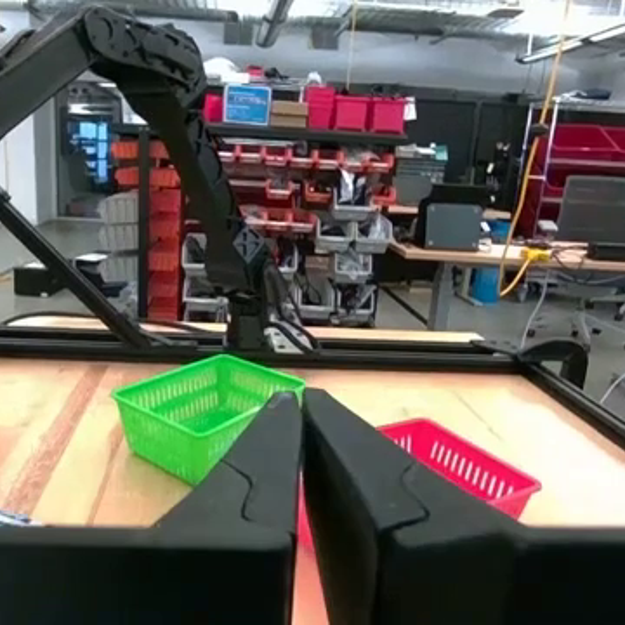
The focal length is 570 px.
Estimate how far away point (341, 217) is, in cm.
210.8
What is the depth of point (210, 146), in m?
0.59
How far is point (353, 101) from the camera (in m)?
2.04
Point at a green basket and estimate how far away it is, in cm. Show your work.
Position in the image: (188, 408)
Edges: (130, 445), (304, 385)
Apparent span = √((304 − 130)² + (445 − 385)²) = 184 px
True span ≈ 16.7 cm
Distance from the camera = focal length × true span / apparent span = 570 × 16.7 / 184 = 51.7 cm
